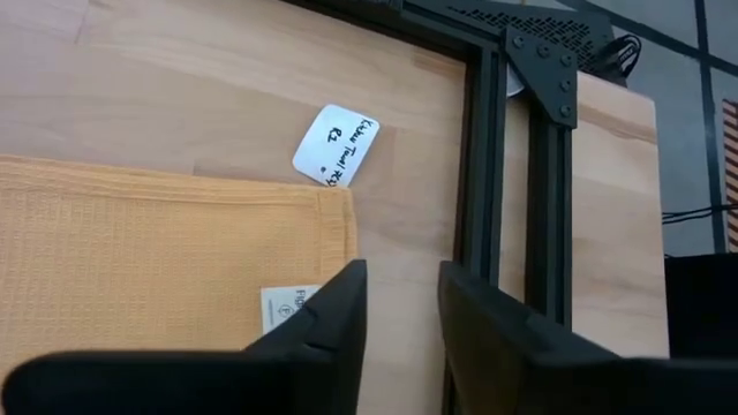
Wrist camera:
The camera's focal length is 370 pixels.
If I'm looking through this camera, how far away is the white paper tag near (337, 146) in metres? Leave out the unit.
0.218
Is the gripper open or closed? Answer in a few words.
It is open.
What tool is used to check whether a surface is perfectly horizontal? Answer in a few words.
A spirit level
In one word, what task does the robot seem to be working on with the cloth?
Folding
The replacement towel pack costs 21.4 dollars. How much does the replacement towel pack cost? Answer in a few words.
21.4 dollars
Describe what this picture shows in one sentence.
A black two-fingered gripper is held over a light wooden table with a yellow-orange cloth, a white handwritten label and a black metal frame on it.
